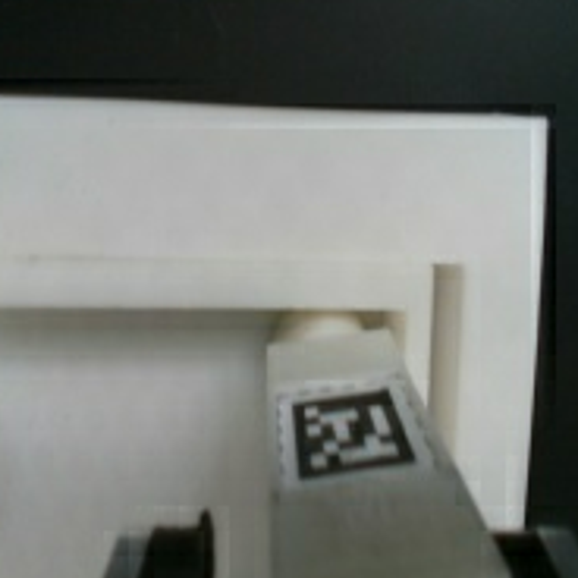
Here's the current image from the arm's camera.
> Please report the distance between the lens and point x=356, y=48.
From the lens, point x=356, y=48 is about 0.145 m away.
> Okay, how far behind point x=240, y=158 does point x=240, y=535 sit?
Relative to point x=240, y=158, point x=240, y=535 is further back by 0.040 m.
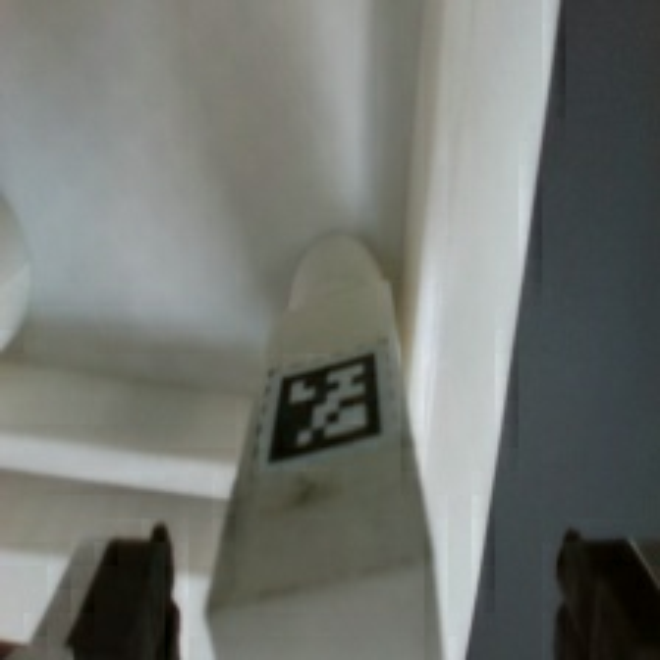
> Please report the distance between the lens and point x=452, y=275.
From the lens, point x=452, y=275 is about 0.127 m away.
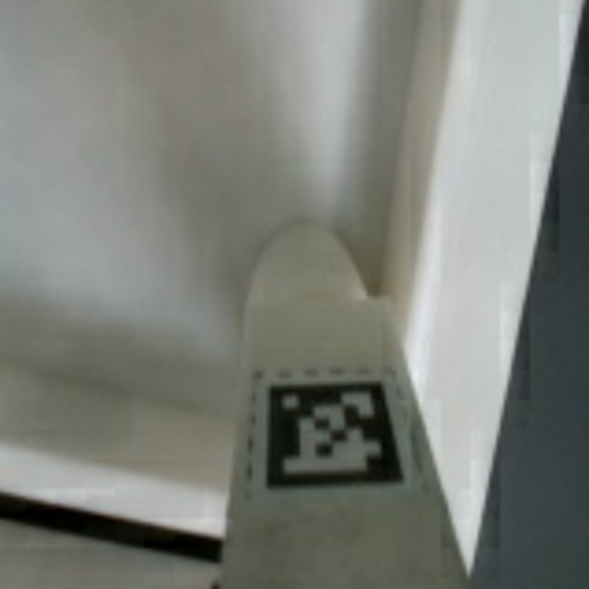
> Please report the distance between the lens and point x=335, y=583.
From the lens, point x=335, y=583 is about 0.068 m away.
